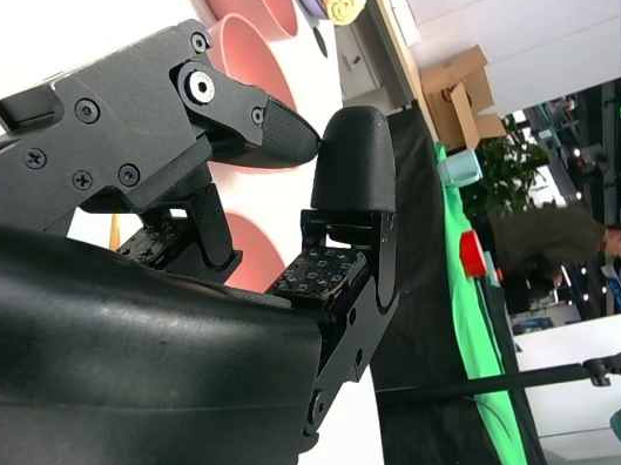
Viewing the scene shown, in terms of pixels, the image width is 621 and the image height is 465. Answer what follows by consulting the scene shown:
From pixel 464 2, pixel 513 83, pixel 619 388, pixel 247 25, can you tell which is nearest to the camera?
pixel 247 25

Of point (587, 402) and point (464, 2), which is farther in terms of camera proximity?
point (464, 2)

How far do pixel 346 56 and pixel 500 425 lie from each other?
1.53 meters

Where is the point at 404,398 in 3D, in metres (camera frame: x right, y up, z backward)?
(0.167, -0.295, -0.824)

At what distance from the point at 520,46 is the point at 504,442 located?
1929mm

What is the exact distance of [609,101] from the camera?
13.327 feet

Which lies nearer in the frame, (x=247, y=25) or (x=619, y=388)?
(x=247, y=25)

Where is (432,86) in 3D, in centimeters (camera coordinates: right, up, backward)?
(56.4, 67.6, -209.2)

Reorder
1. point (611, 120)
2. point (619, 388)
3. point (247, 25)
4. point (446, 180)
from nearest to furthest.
point (247, 25), point (446, 180), point (619, 388), point (611, 120)

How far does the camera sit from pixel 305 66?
26.84 inches

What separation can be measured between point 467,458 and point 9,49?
803 mm

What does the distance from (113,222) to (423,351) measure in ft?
2.34

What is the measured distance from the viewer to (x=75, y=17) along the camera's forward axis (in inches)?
10.45

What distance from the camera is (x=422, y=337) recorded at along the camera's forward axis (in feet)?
2.83

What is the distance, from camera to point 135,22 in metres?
0.32

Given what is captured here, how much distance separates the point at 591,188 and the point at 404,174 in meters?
4.39

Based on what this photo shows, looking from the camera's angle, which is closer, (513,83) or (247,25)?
(247,25)

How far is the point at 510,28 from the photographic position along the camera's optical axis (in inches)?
80.54

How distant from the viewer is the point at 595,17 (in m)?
2.00

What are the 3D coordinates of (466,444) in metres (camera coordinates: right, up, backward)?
(0.258, -0.349, -0.760)

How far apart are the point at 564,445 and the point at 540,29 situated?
1758mm

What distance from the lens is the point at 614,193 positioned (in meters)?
4.57

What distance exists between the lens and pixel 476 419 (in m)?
0.77
